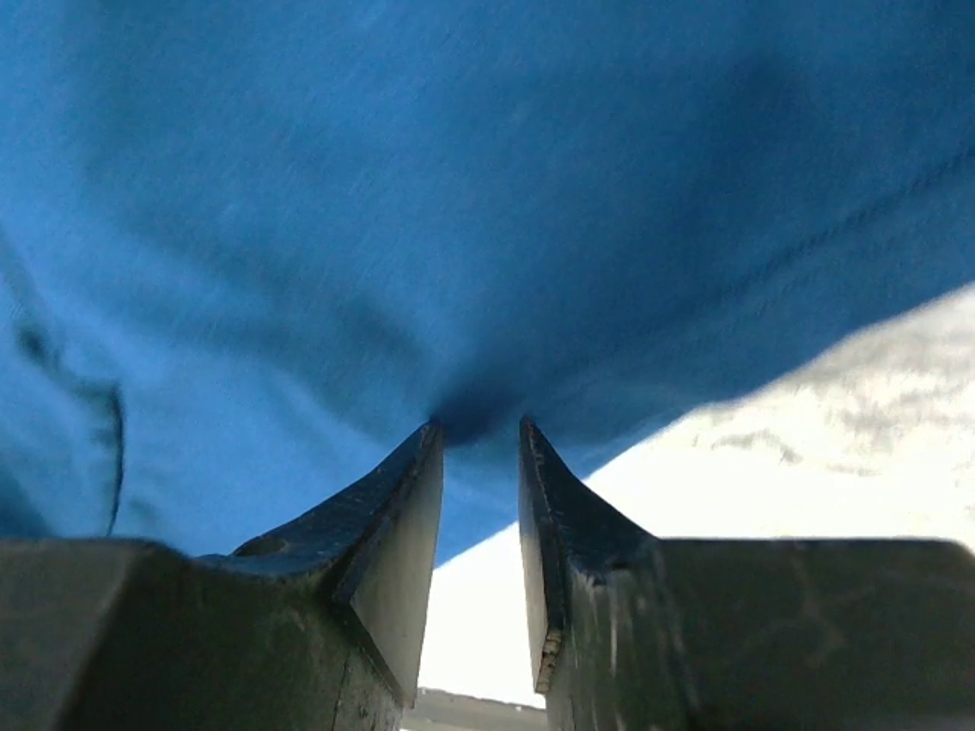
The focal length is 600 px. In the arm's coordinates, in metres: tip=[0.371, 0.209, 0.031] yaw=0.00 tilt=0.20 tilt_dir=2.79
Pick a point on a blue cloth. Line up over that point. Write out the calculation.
Blue cloth: pixel (310, 227)
Spot straight below the gripper: (482, 421)
Error right in the picture ≈ -0.032 m
Error up in the picture ≈ 0.055 m
Picture right, in the arm's axes = (cos(yaw), sin(yaw)) = (cos(0.00), sin(0.00)) = (1.000, 0.000)
Picture up, in the arm's axes = (-sin(yaw), cos(yaw)) = (0.000, 1.000)
Move = error right * picture right + error up * picture up = -0.032 * (1.000, 0.000) + 0.055 * (0.000, 1.000) = (-0.032, 0.055) m
Goal = tip + move = (0.371, 0.209) + (-0.032, 0.055) = (0.339, 0.264) m
Distance to move = sqrt((-0.032)^2 + 0.055^2) = 0.064 m
Already lined up (within 0.02 m)? 0.064 >= 0.02, so no
